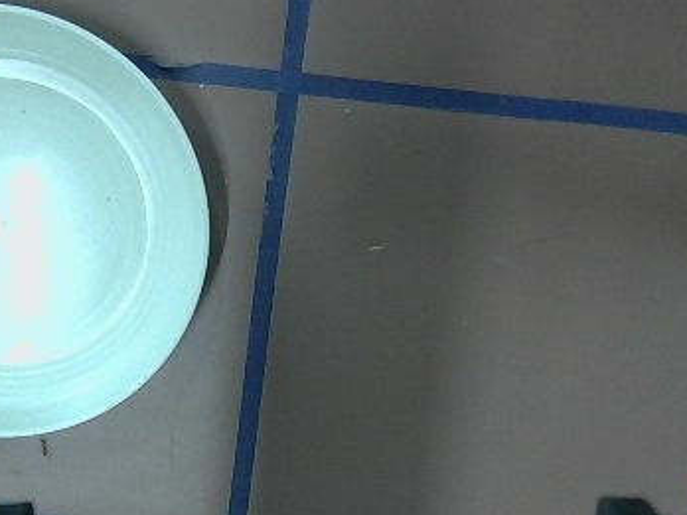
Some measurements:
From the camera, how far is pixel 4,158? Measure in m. 0.42
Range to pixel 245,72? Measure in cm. 43
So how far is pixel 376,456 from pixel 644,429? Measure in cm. 14
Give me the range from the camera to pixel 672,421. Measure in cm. 48
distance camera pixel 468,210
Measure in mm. 453
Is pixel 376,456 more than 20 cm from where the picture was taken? yes
